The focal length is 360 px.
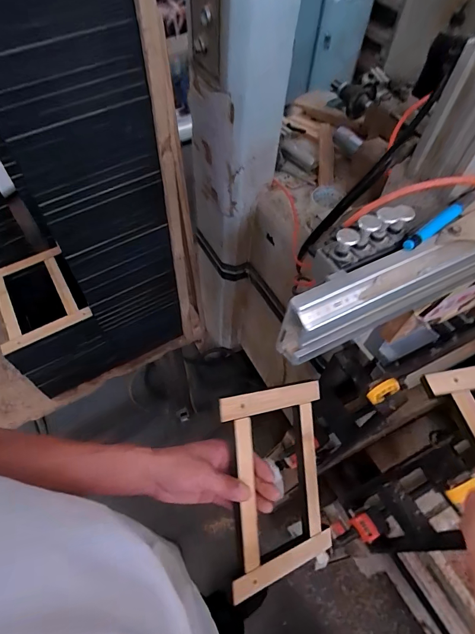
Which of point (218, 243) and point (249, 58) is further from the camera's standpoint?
point (218, 243)

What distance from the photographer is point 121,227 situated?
1.906ft

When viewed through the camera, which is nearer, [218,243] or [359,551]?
[359,551]

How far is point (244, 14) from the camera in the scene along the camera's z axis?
0.64 meters

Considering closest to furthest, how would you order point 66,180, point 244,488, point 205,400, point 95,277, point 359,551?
point 244,488
point 66,180
point 95,277
point 359,551
point 205,400

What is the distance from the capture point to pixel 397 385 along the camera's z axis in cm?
57.6

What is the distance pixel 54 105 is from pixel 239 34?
0.42 m

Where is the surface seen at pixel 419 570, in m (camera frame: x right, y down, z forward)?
(0.509, 0.726, 1.056)

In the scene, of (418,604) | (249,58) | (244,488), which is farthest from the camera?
(418,604)

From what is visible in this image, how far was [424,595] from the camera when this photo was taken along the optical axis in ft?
3.43

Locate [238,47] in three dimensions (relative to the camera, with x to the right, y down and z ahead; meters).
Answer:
(-0.005, -0.492, 0.686)

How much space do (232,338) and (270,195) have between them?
0.75 metres

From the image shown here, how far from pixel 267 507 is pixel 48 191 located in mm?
495

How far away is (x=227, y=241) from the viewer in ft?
3.75

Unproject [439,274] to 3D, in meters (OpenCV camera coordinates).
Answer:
(0.194, -0.040, 0.379)

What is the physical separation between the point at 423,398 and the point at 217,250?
2.462ft

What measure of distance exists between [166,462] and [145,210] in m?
0.39

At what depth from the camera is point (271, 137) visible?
0.90m

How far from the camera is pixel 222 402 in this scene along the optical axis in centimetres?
41.7

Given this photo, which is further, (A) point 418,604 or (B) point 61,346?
(A) point 418,604

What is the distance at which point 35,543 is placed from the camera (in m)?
0.23

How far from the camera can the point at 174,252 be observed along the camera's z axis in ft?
2.27

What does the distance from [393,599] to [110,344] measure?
4.198ft
